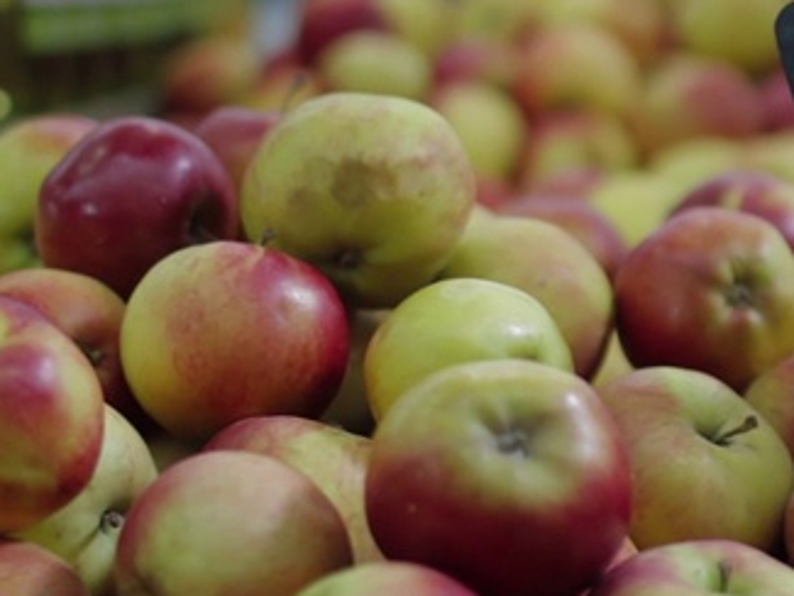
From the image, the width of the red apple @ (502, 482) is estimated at 0.059 m.
